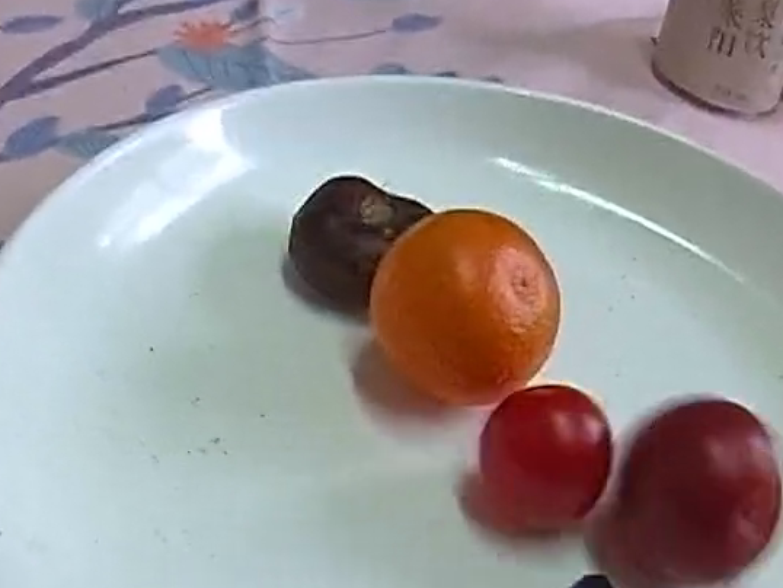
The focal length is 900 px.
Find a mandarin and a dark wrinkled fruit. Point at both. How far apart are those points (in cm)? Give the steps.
Mandarin: pixel (463, 299), depth: about 18.7 cm
Dark wrinkled fruit: pixel (350, 219), depth: about 22.7 cm
Offset in the image plane: about 3.1 cm
Depth offset = 22.7 - 18.7 = 4.0 cm
Total distance = sqrt(offset in the image plane^2 + depth offset^2) = sqrt(3.1^2 + 4.0^2) = 5.1 cm
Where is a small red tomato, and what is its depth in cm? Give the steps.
Pixel: (543, 462)
Edges: (545, 384), (545, 530)
Span in pixels = 530 - 384 = 146 px
True span: about 3.1 cm
Depth = focal length * true span / span in pixels = 900 * 3.1 / 146 = 19.1 cm
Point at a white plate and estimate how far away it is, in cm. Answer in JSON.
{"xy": [227, 568], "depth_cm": 17.6}
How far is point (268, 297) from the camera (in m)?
0.233
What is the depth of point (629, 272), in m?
0.252
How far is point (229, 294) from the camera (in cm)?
23.2
